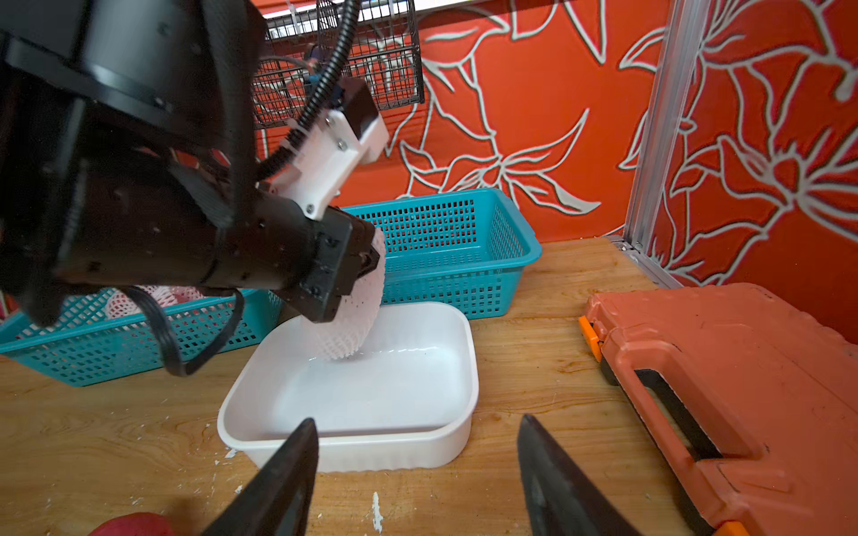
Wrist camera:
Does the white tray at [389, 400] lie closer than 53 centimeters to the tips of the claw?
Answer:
Yes.
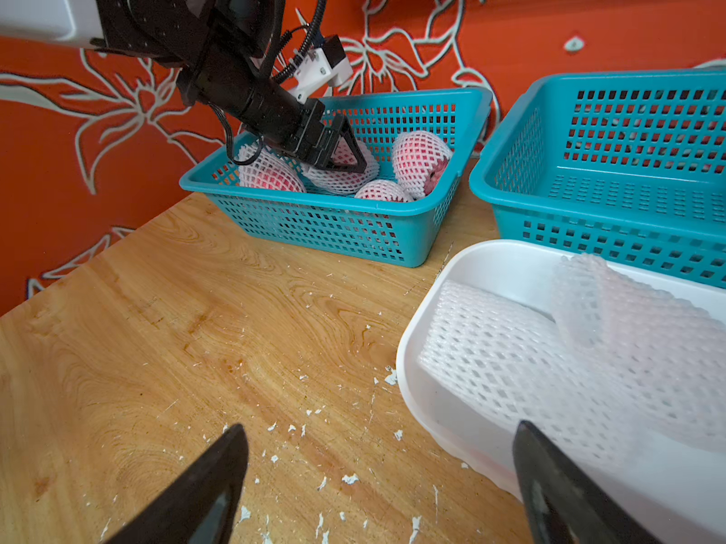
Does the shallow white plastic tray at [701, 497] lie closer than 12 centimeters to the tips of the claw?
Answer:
No.
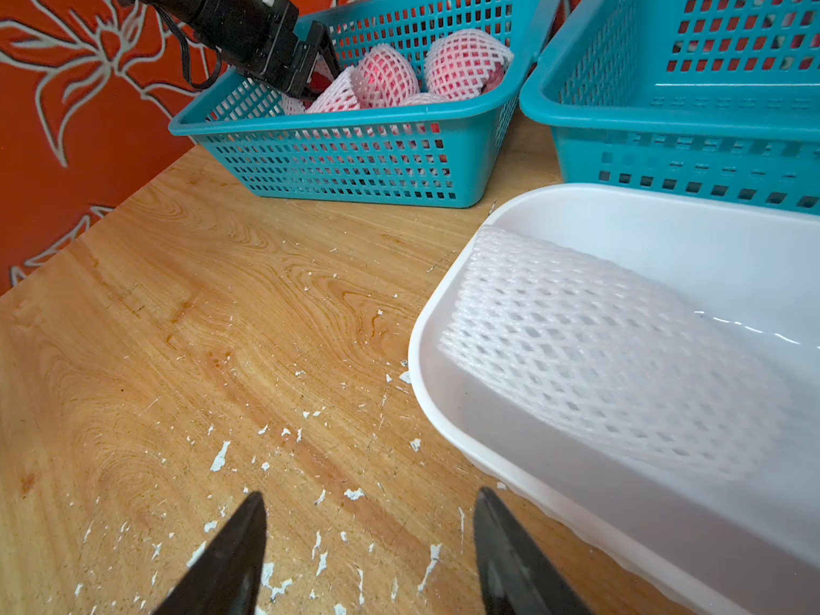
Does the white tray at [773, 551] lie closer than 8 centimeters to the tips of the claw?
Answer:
No.
